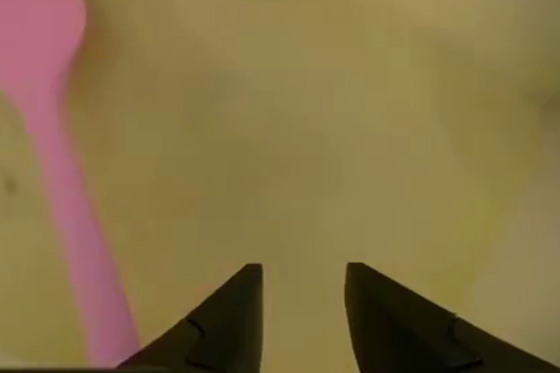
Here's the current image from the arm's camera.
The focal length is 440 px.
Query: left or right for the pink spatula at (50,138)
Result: Left
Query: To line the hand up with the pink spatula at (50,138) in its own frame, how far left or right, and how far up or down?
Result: Left by 3.1 in; up by 1.0 in
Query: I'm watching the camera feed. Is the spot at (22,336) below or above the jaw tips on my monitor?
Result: Below
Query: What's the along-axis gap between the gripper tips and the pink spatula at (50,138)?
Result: 1.8 in
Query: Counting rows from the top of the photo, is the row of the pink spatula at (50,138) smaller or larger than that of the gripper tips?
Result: Smaller
